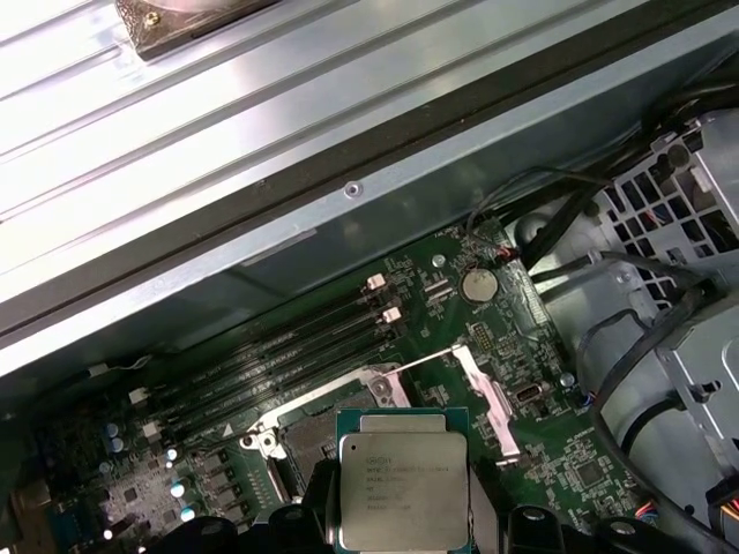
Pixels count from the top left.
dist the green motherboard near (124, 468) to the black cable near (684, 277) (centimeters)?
32.6 cm
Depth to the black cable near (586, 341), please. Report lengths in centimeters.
27.6 cm
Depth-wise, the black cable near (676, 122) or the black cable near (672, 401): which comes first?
the black cable near (676, 122)
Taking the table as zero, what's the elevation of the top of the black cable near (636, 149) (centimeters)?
6.0 cm
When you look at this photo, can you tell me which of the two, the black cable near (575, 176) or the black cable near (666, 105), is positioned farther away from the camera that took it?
the black cable near (575, 176)
